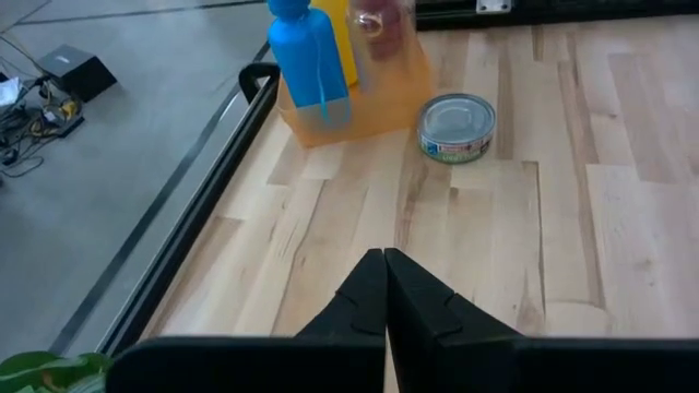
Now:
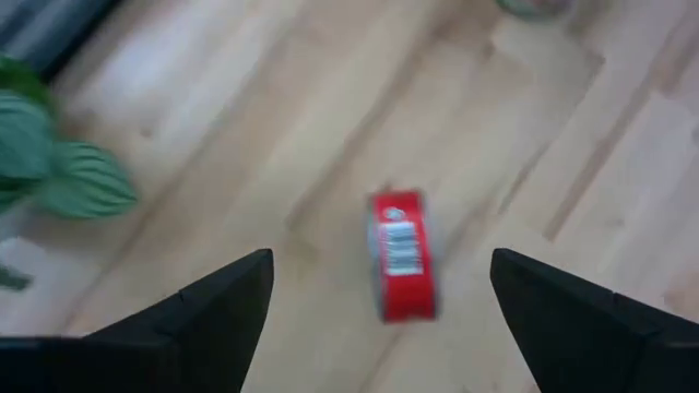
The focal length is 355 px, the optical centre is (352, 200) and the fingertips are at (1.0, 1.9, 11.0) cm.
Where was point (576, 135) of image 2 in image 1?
[556, 216]
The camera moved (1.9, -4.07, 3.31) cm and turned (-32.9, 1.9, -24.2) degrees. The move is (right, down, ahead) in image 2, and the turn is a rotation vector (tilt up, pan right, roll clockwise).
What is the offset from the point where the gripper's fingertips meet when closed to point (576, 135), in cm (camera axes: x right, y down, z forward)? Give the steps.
Match in image 1: (556, 216)
Lens distortion: small
Without the rotation = (556, 216) rotated by (32.9, -1.9, 24.2) degrees = (574, 95)
Shift in y = 95 - 135 = -40 px
Pixels from centre = 95 - 200 = -105 px
Depth = (focal length × move down - pixels from centre × move ahead) / shift = (355 × (-4.07) - (-105) × 3.31) / (-40) = (-1444.85 - (-347.55)) / (-40) = -1097.3 / (-40) = 27.4 cm
Right of the camera = (x - centre x) × depth / focal length = (576 - 352) × 27.4 / 355 = 17.3 cm
Down from the camera = (y - centre y) × depth / focal length = (135 - 200) × 27.4 / 355 = -5.0 cm
From the fingertips = (right, down, depth) - fingertips = (17.3, -5.0, 27.4) - (1.0, 1.9, 11.0) = (16.3, -6.9, 16.4) cm
Between the fingers? no
